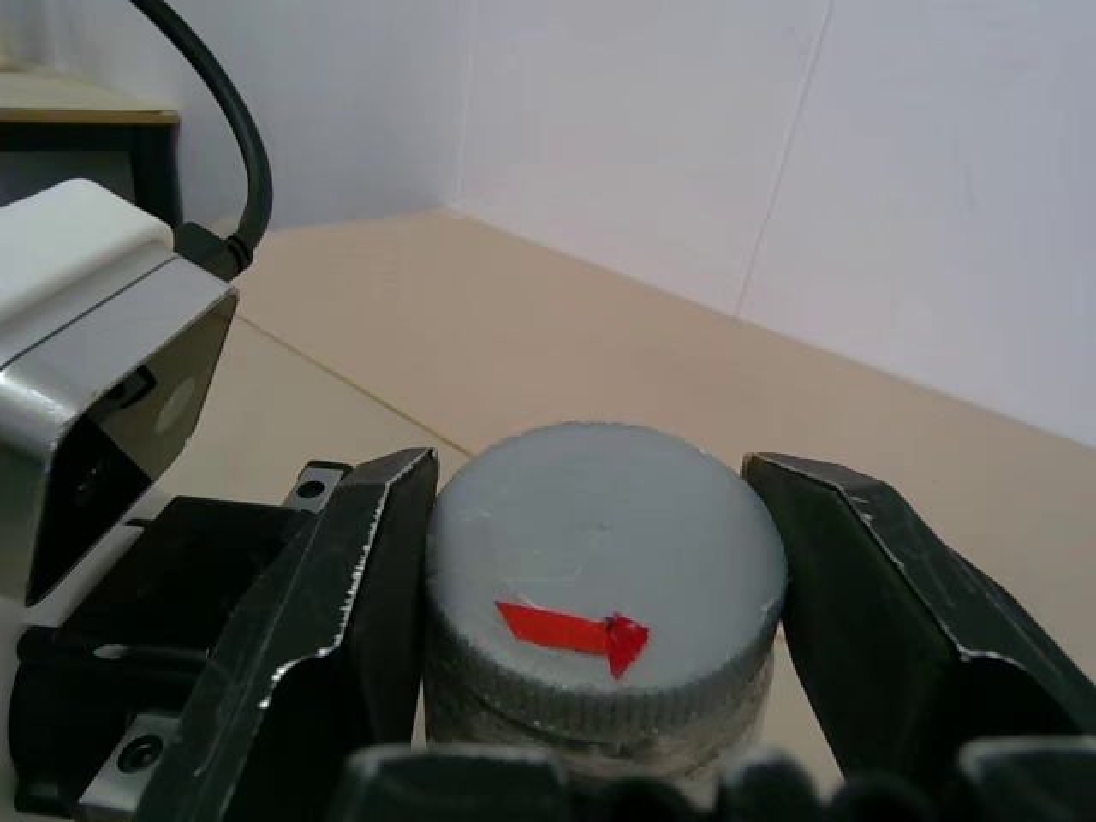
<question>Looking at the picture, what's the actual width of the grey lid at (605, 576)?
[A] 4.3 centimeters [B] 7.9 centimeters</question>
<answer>[A]</answer>
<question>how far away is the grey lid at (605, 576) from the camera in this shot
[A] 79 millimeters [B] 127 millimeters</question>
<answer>[A]</answer>
